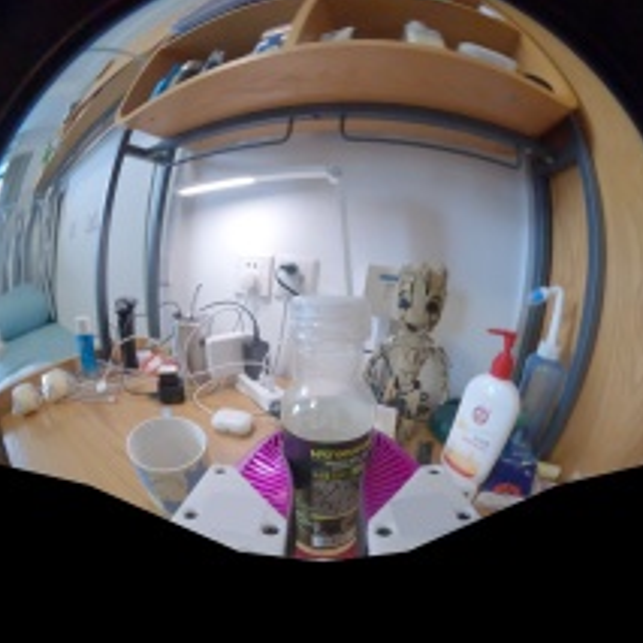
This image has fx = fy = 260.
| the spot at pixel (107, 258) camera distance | 15.8 inches |
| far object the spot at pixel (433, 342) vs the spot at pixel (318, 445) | the spot at pixel (433, 342) |
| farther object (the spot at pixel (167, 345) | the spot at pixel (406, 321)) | the spot at pixel (167, 345) |
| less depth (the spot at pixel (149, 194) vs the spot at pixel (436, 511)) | the spot at pixel (436, 511) |
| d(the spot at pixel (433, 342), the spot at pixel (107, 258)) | 24.8 inches |
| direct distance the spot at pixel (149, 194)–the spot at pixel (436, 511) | 31.4 inches |
